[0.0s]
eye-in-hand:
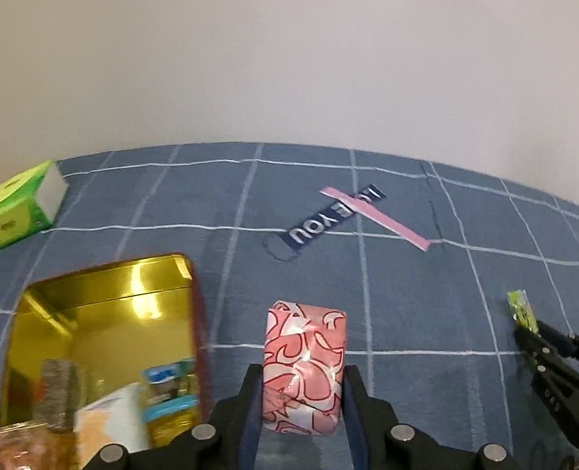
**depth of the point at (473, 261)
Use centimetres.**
28.6 cm

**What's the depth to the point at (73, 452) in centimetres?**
14.4 cm

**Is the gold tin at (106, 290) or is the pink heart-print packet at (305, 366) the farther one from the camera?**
the gold tin

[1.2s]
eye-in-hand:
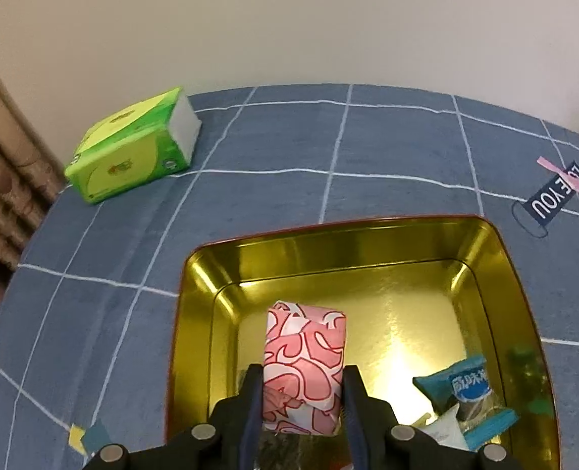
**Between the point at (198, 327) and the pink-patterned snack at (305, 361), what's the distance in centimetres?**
7.7 cm

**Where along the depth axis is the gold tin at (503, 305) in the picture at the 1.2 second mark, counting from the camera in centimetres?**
13.7 cm

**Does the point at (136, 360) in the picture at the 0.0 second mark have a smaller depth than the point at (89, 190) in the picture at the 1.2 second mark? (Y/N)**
Y

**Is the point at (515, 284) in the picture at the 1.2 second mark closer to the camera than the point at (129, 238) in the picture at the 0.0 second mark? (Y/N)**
Y

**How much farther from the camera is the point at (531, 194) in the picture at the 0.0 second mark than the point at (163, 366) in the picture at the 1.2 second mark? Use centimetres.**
20.9 cm

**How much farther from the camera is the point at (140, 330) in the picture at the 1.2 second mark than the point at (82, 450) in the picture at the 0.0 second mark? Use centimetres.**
7.0 cm

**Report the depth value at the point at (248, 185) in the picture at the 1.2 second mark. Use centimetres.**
26.4 cm

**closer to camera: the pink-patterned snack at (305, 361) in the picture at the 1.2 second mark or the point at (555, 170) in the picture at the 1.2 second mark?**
the pink-patterned snack at (305, 361) in the picture at the 1.2 second mark

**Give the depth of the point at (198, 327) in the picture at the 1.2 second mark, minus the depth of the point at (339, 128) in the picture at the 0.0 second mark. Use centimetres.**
-24.8 cm

